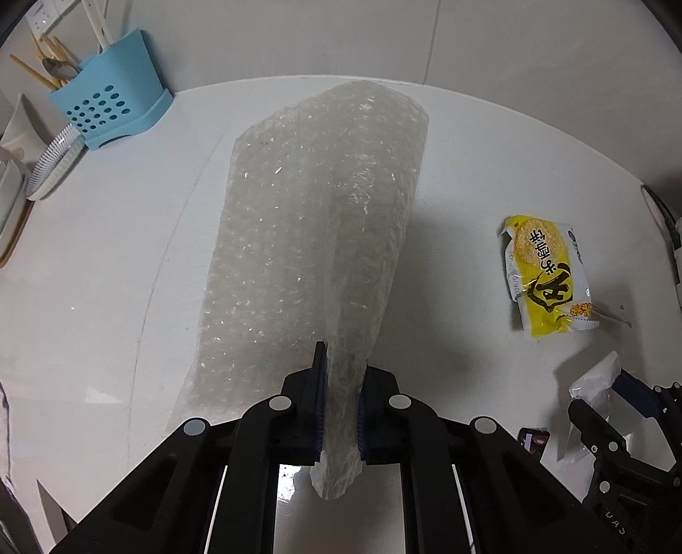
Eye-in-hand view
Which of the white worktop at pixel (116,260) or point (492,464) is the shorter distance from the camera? point (492,464)
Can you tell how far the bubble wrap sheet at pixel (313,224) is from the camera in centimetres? 15.9
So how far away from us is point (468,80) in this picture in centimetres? 22.6
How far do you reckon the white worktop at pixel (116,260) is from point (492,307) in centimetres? 29.9
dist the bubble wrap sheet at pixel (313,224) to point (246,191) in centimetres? 5.7
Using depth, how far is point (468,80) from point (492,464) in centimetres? 33.7
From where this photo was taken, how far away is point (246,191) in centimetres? 17.3
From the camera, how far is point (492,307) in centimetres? 16.3
